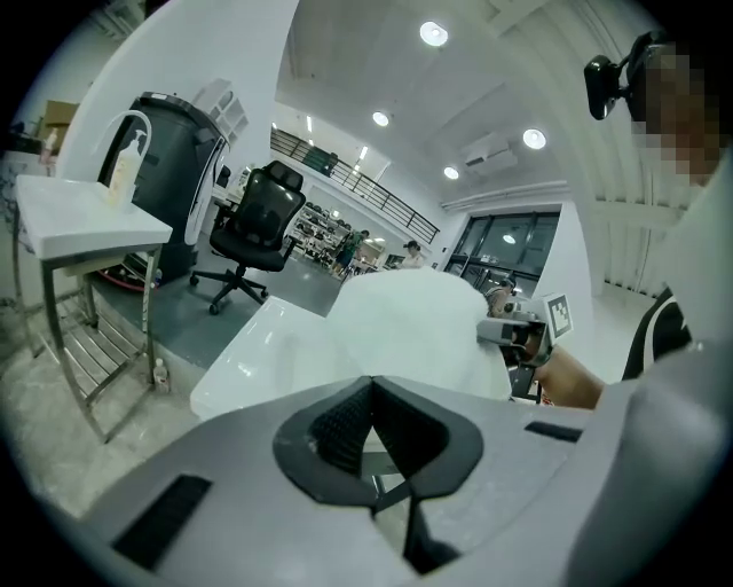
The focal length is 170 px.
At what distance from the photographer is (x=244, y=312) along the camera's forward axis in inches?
43.02

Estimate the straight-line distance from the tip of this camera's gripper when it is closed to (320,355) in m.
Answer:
0.319

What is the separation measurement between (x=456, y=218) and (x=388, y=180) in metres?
2.930

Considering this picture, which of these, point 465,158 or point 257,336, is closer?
point 257,336

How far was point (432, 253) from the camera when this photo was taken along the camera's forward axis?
21.297ft

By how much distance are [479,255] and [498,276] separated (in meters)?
1.229

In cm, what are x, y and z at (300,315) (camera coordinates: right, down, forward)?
(-20.6, 7.7, 50.2)

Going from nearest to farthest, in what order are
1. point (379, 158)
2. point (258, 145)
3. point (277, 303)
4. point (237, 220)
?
point (277, 303) → point (237, 220) → point (258, 145) → point (379, 158)

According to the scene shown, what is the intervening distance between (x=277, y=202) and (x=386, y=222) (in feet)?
16.916

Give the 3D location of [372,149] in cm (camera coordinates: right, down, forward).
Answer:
(14.4, -498.0, 513.3)

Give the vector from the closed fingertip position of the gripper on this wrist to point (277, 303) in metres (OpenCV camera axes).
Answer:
(-0.282, -0.015, 0.377)

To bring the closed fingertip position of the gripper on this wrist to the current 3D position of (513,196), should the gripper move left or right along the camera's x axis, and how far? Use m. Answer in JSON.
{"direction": "right", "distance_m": 4.287}

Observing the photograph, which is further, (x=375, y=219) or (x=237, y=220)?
(x=375, y=219)

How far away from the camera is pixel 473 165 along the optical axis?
415.5cm

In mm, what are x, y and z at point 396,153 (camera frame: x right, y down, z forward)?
(996, -4876, 5161)

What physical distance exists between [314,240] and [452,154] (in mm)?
5253

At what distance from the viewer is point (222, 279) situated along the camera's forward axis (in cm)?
109.2

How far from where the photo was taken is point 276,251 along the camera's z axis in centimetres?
129.4

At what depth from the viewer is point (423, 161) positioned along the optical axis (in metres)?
5.095

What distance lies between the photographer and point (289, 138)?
4.515 m

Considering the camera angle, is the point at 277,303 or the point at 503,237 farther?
the point at 503,237

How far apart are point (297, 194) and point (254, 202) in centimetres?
37.0

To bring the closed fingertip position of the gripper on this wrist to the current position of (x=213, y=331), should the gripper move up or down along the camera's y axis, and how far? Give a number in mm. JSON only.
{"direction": "down", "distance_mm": 177}

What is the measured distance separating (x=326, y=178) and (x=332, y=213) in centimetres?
122.6

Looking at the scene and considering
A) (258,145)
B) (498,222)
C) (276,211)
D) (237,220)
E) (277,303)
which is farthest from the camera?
(498,222)

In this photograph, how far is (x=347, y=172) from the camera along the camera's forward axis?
17.652 feet

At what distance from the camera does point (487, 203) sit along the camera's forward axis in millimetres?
4817
